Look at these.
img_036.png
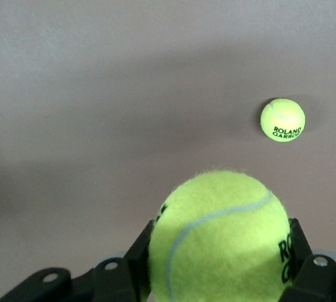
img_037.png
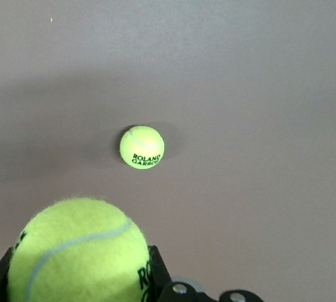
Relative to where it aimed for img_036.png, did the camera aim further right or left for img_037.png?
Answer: Right.
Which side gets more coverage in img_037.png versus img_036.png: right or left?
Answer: Right.
